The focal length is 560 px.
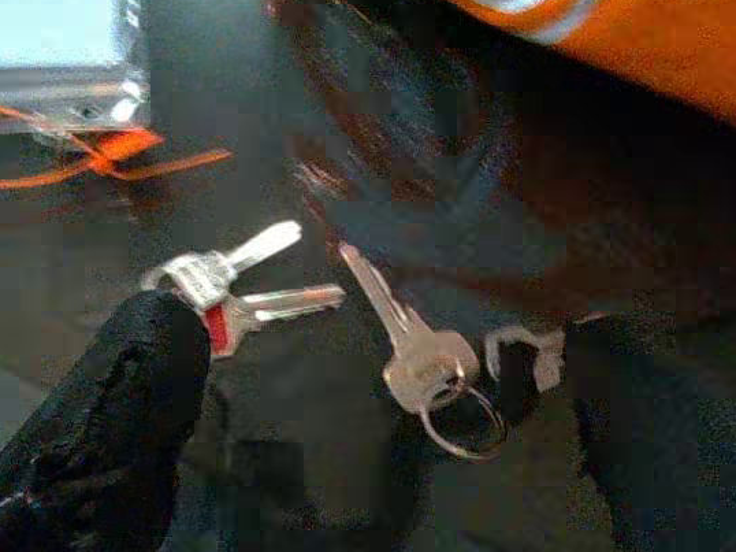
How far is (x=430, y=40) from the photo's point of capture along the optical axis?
0.689ft

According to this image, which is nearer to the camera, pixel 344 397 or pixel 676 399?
pixel 676 399

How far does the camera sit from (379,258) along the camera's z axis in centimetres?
17.2

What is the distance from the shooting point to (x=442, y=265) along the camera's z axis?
6.93 inches

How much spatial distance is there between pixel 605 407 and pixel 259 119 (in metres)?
0.142

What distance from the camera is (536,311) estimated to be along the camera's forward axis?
17.5 cm

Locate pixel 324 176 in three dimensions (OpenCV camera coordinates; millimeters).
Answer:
(-14, -33, 181)

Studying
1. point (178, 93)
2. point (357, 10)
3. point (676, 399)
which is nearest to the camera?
point (676, 399)

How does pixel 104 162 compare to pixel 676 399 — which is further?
pixel 104 162

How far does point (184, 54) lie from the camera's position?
18.5 cm

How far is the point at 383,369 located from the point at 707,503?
3.93 inches

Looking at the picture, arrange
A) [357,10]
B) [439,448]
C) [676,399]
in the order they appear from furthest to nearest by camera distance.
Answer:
[357,10], [439,448], [676,399]

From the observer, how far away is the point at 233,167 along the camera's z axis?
17.5 centimetres

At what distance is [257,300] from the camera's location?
0.508 feet

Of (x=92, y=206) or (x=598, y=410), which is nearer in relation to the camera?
(x=598, y=410)

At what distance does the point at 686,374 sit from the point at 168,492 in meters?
0.073

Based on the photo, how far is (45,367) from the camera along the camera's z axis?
147 millimetres

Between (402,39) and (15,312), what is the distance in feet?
0.526

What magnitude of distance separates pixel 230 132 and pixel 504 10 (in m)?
0.102

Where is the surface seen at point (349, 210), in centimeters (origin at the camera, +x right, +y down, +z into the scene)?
(-0.6, -2.1, 17.8)

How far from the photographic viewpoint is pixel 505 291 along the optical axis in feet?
0.577

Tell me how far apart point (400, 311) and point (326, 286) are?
0.075 ft

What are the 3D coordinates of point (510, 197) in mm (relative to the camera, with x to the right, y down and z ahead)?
(49, -27, 191)
